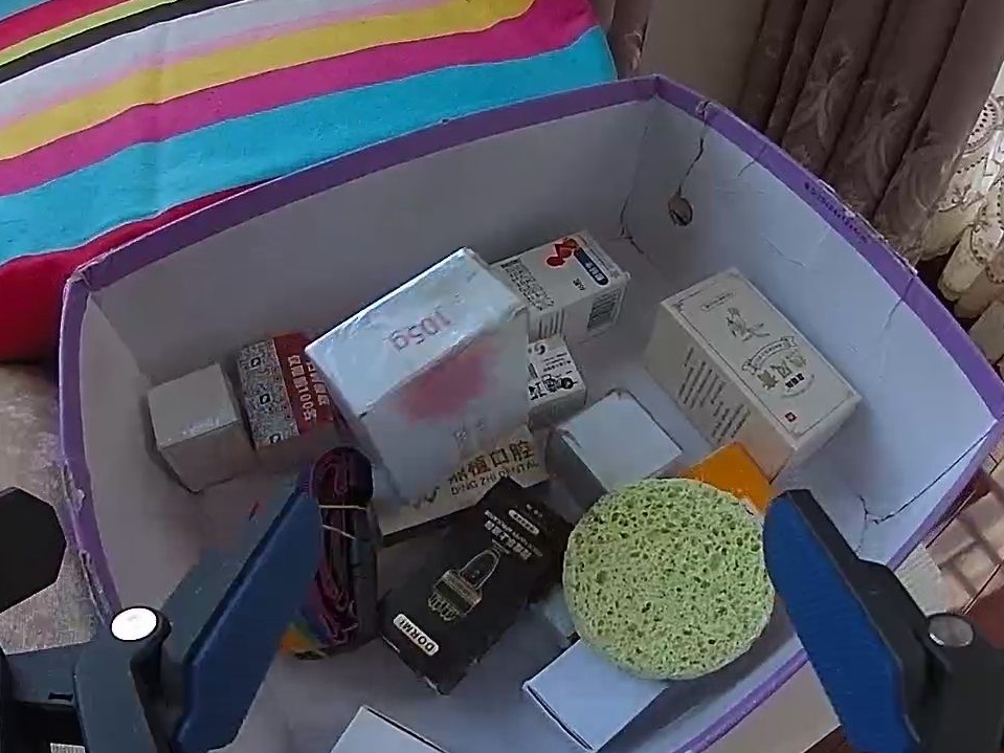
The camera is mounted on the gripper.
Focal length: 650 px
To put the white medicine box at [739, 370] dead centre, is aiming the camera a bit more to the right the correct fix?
Yes.
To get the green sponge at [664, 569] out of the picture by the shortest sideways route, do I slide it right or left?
Right.
